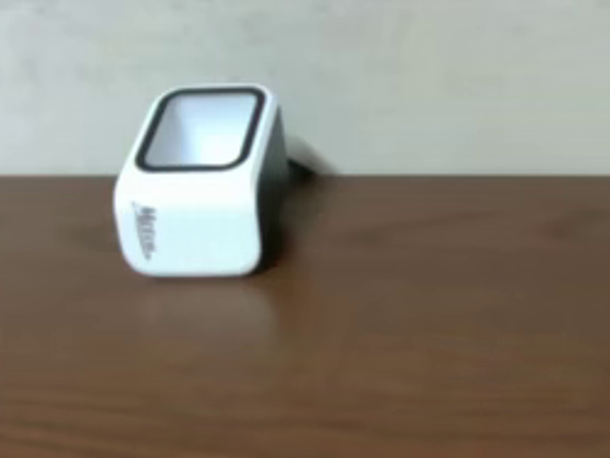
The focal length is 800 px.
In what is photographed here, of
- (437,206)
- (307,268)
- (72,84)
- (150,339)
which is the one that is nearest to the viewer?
(150,339)

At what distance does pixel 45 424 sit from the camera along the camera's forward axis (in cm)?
40.5

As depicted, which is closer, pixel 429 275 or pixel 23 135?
pixel 429 275

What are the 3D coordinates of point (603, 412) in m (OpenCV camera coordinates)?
(0.136, 0.084, 0.341)

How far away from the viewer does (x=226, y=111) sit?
0.535 m

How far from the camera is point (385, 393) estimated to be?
1.253ft

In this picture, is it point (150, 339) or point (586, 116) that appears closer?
point (150, 339)

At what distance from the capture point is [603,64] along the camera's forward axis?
53.9cm

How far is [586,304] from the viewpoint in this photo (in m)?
0.422

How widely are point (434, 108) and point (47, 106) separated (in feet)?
1.000

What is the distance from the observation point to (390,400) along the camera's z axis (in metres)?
0.377

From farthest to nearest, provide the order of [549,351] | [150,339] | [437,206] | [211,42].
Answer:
1. [211,42]
2. [437,206]
3. [150,339]
4. [549,351]

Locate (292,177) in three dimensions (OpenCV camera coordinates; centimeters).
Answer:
(-0.6, -3.9, 64.2)

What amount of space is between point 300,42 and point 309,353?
265mm

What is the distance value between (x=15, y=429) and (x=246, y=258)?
15.8 centimetres

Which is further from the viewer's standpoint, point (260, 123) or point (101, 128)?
point (101, 128)

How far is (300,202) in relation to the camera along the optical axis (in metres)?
0.597

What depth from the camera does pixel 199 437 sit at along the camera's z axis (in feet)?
1.232

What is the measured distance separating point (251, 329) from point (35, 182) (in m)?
0.318

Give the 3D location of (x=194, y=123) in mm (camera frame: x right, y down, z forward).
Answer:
(-66, -65, 534)

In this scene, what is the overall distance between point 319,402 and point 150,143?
221 mm

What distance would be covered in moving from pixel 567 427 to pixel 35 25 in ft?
1.640

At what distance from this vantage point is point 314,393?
1.284 ft
